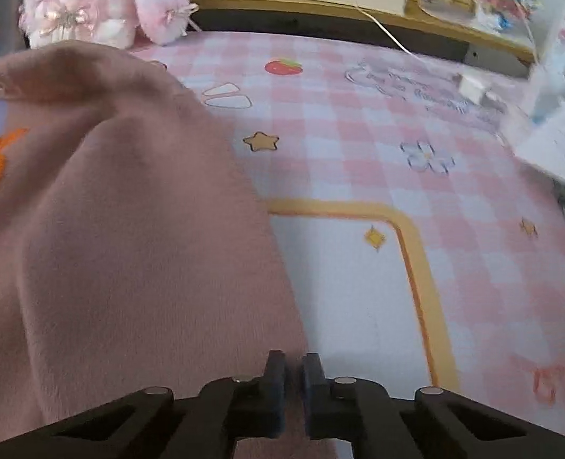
Check if the spot at column 257, row 177 is closer to camera than the spot at column 315, row 332.
Answer:
no
Is the spot at column 561, row 391 further back in the scene than the spot at column 486, row 142?
Answer:
no
How far away does the spot at column 112, row 31 sit from the point where this was shot in cm? Digits only.
Answer:
37.3
Tell me the distance between the camera and the spot at column 319, row 102. [cm] Digits only.
Answer:
33.0
I'd like the distance from the camera to the spot at column 439, row 429. [cm] Digits only.
Answer:
6.6
